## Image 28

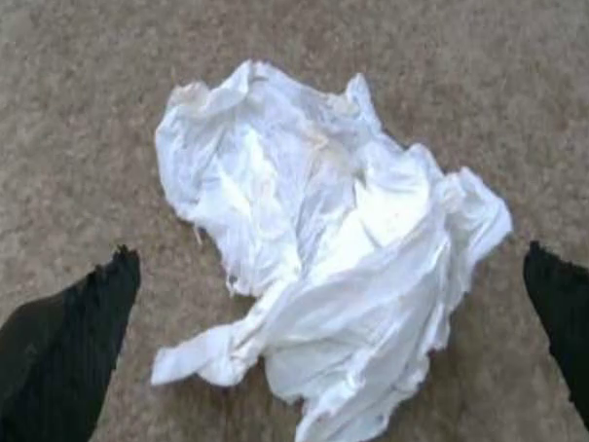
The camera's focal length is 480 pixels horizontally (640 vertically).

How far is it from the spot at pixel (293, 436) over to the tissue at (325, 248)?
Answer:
About 4.2 centimetres apart.
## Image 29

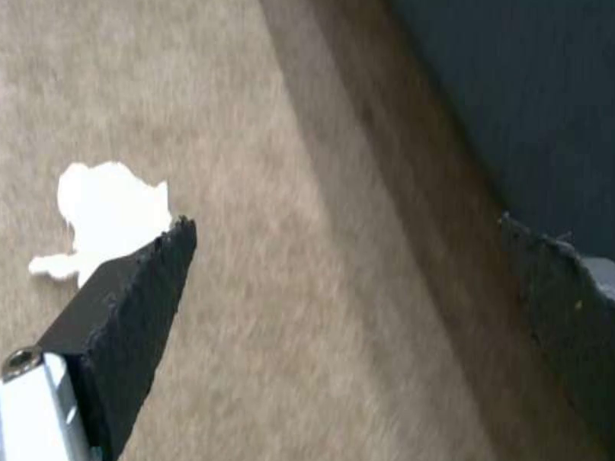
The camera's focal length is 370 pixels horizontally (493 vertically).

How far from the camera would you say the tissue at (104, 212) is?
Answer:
It's about 31.5 centimetres away.
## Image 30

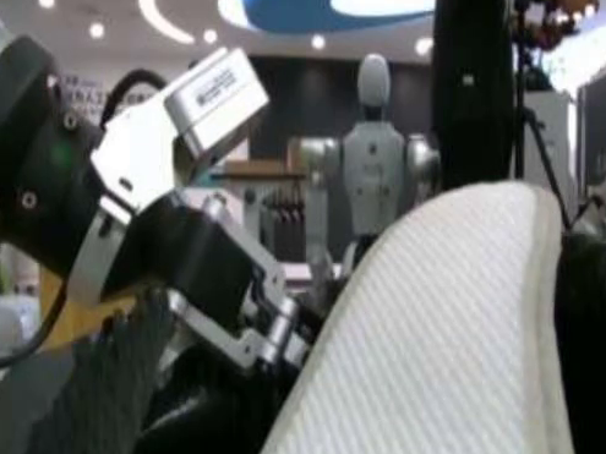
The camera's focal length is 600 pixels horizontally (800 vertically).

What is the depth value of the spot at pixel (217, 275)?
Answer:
It's about 24.3 centimetres away.
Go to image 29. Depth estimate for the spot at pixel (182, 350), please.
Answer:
The depth is 30.6 centimetres.
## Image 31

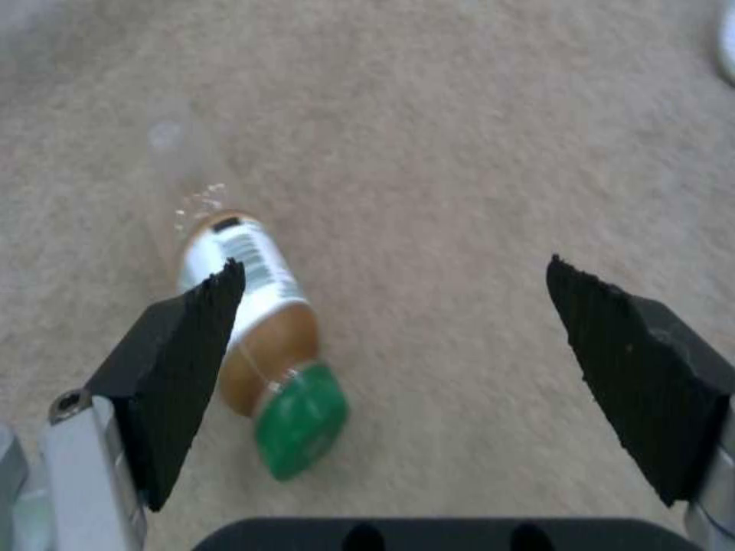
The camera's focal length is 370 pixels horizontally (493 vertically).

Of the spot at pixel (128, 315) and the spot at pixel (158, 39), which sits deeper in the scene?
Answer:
That's the spot at pixel (158, 39).
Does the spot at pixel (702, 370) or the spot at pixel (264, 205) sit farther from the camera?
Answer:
The spot at pixel (264, 205) sits farther back.
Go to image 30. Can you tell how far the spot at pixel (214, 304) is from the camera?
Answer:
That's 24.4 centimetres.
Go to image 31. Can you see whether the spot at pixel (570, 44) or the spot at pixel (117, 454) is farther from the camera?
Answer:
Probably the spot at pixel (570, 44).
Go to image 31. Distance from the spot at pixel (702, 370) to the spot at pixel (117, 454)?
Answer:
Estimated: 11.3 centimetres.
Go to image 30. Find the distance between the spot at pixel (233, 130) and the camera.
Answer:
About 28.1 centimetres.
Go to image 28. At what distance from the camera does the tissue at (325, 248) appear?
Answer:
14.1 centimetres from the camera.
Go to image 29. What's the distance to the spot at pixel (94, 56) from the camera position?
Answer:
40.9 centimetres or so.
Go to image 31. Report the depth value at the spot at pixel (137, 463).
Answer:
The camera is 7.0 centimetres from the spot at pixel (137, 463).
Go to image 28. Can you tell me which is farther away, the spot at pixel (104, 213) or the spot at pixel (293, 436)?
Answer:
The more distant is the spot at pixel (104, 213).
